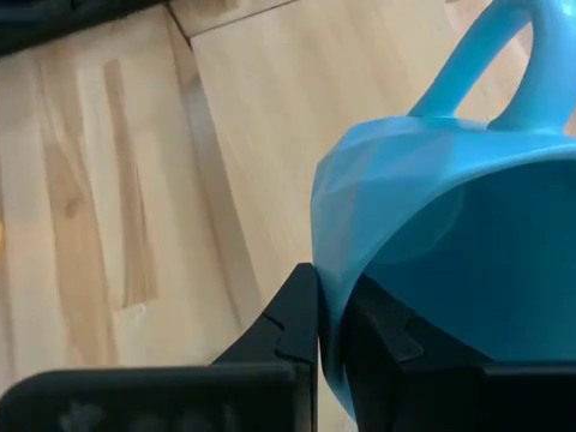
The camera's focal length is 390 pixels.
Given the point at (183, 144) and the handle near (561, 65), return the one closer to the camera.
handle near (561, 65)
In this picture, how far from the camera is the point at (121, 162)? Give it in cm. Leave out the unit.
35.4
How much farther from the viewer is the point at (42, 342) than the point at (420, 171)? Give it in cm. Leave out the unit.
24.1
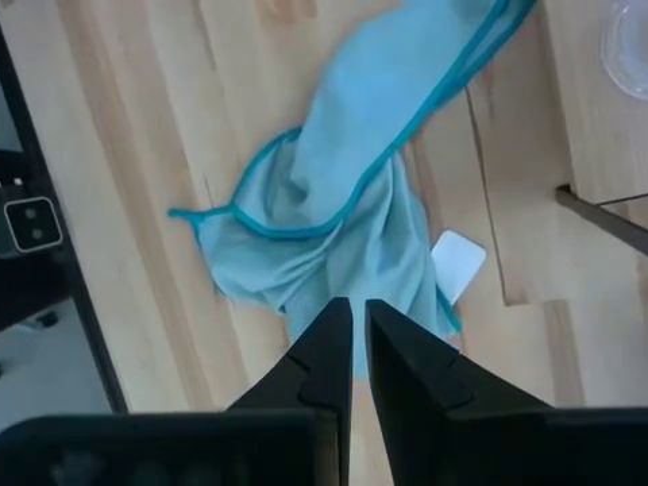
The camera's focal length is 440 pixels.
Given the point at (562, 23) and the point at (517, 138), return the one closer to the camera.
point at (562, 23)
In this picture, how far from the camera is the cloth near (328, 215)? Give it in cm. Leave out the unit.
30.7
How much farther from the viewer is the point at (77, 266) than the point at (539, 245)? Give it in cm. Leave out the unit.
10.5
